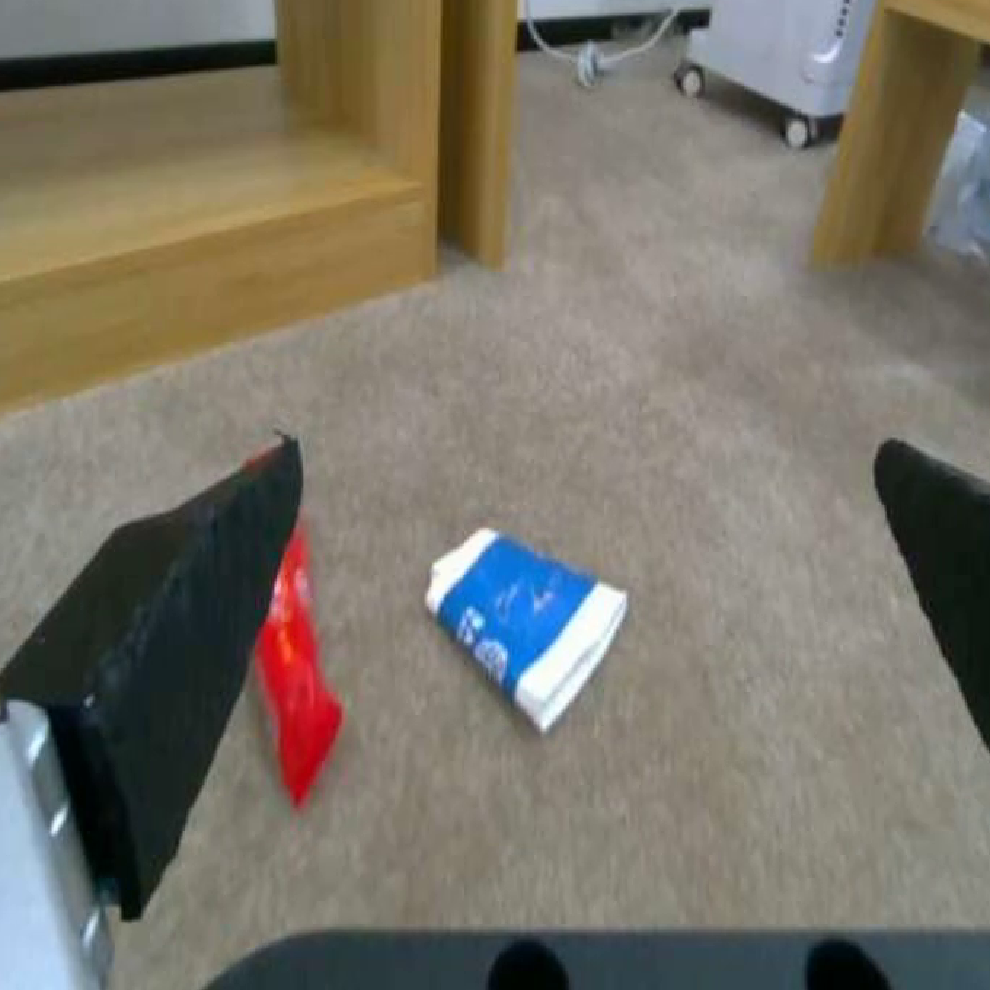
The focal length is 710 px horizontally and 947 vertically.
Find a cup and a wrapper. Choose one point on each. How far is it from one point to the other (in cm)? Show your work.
Cup: pixel (529, 622), depth ≈ 47.3 cm
Wrapper: pixel (299, 674), depth ≈ 40.8 cm
Offset in the image plane ≈ 13.4 cm
Depth offset = 47.3 - 40.8 = 6.5 cm
Straight-line distance = sqrt(offset in the image plane^2 + depth offset^2) = sqrt(13.4^2 + 6.5^2) = 14.9 cm
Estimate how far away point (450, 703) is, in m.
0.447
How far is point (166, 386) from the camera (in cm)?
62.5
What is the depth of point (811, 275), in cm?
92.2
